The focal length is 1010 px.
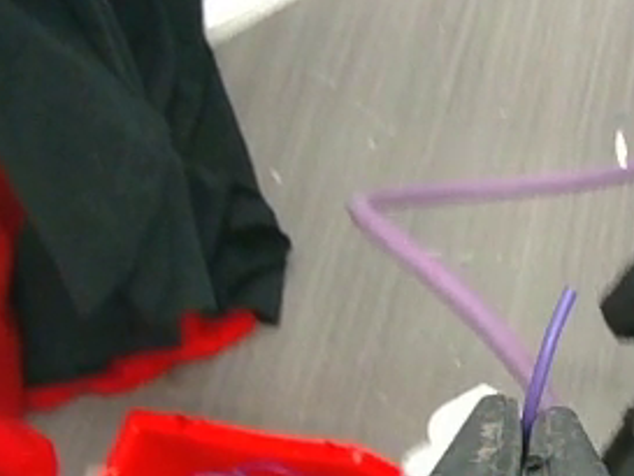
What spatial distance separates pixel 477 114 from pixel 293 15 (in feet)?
0.628

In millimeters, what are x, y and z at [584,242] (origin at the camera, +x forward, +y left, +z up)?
(641, -175, -3)

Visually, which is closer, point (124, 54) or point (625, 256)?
point (124, 54)

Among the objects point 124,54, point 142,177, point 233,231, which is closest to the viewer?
point 142,177

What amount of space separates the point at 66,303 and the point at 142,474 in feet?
0.446

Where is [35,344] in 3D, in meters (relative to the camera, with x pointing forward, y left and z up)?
(0.666, 0.168, -0.067)

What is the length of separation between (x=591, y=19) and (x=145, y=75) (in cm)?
32.1

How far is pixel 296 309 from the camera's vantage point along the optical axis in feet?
2.239

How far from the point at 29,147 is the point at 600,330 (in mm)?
351

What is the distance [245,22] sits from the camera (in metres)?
0.839

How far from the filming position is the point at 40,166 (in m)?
0.418

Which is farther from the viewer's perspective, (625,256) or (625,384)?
(625,256)

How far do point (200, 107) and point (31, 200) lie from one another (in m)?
0.359

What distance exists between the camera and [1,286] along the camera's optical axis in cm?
64.8

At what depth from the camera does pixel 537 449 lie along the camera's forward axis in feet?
0.383

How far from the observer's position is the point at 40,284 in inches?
26.63

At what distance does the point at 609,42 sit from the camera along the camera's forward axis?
0.723m

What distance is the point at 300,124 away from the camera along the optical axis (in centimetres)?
76.9

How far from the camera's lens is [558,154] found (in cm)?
68.3

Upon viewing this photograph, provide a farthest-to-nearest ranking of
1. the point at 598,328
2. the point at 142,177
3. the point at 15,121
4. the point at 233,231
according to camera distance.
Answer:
1. the point at 233,231
2. the point at 598,328
3. the point at 142,177
4. the point at 15,121

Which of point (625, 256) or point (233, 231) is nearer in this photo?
point (625, 256)

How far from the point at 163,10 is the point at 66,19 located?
27.2 cm

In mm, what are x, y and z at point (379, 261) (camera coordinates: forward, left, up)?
(682, -44, -16)
